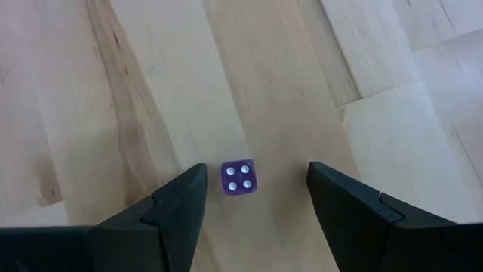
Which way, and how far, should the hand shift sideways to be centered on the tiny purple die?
left by 1.1 cm

